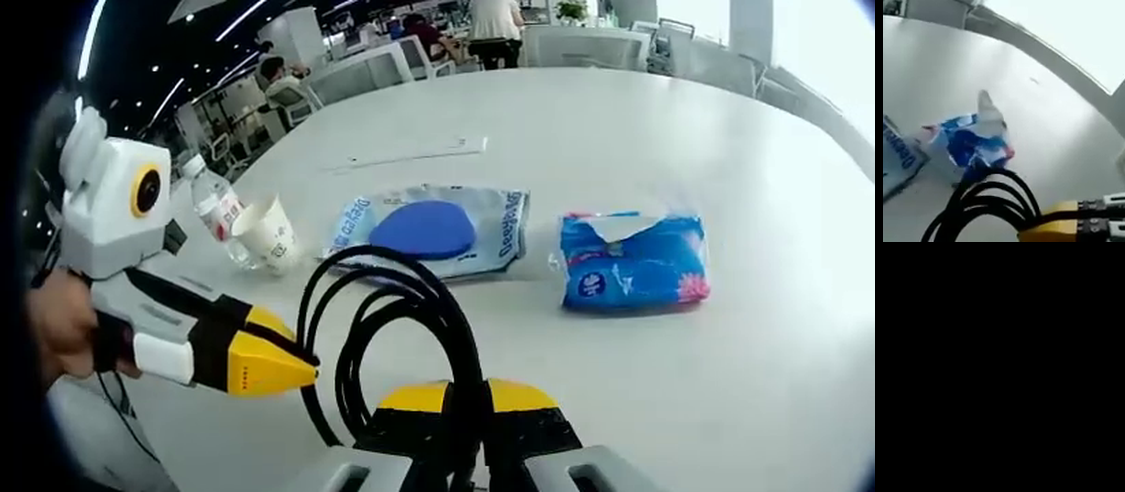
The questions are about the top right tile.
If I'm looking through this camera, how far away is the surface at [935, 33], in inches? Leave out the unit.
28.1
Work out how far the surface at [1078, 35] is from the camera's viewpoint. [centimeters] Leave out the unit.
193.4
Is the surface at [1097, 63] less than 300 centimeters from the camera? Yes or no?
Yes
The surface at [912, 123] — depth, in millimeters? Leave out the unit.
303
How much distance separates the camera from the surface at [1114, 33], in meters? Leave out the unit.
1.743
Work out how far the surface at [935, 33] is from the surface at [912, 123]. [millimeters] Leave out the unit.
518
